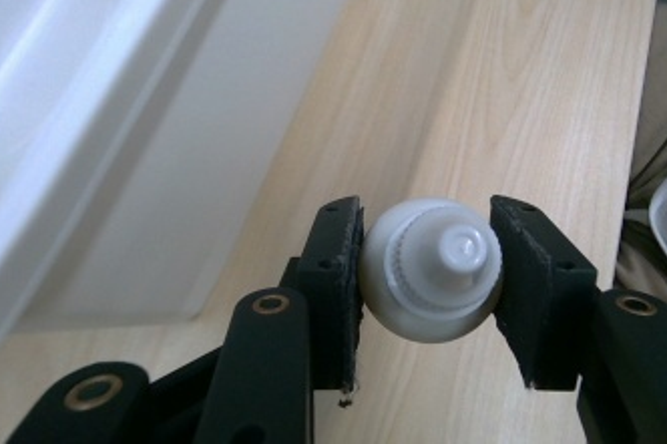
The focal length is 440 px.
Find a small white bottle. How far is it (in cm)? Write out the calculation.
Position in the image: (430, 268)
Endpoints: (362, 271), (501, 271)
Size in the image = 501 - 362 = 139 px
Real size ≈ 2.8 cm
Depth = focal length × real size / size in the image = 440 × 2.8 / 139 = 8.9 cm
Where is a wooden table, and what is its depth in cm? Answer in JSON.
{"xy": [485, 91], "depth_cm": 23.0}
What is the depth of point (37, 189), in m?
0.081
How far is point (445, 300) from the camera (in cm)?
8.3
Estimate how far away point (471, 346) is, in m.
0.197
